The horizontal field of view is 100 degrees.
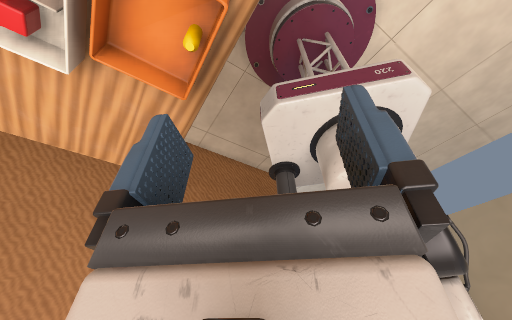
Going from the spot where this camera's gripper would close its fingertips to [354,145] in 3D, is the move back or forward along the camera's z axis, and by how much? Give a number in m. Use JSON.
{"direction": "back", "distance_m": 0.030}

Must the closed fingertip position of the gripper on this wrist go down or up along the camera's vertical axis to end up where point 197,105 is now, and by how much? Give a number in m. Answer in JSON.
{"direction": "up", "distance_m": 0.075}

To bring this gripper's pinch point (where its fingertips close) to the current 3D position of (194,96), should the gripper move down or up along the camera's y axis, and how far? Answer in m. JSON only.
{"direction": "up", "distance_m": 0.086}

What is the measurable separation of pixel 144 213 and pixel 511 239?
3286 millimetres

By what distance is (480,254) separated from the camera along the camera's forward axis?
2216 millimetres

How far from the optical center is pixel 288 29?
2.693 feet

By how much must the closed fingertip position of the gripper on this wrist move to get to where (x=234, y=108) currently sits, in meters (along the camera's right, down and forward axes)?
(-0.129, -0.289, 1.164)

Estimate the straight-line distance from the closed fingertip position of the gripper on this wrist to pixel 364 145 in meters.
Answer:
0.063

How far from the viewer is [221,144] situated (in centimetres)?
153.3

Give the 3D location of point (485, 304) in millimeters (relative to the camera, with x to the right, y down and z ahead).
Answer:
(2211, 1392, 2079)

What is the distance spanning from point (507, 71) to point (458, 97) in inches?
8.52

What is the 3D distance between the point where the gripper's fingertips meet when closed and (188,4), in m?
0.223

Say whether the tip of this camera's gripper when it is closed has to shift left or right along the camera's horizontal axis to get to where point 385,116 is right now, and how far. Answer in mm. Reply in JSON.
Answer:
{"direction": "right", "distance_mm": 54}

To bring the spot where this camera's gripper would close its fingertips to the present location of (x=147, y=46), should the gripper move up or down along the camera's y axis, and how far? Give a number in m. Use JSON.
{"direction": "up", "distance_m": 0.133}

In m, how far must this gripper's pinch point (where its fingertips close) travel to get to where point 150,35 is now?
0.250

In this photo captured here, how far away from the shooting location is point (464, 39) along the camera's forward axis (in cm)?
101.6

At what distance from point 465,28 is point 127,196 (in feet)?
4.838

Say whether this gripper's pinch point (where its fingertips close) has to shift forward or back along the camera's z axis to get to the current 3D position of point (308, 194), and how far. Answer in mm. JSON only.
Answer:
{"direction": "back", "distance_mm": 63}

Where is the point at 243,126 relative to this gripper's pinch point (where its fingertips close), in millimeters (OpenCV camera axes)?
(-82, -198, 1277)

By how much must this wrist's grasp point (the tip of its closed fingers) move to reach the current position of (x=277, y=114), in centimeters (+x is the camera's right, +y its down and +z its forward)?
(4.6, -7.7, 33.1)
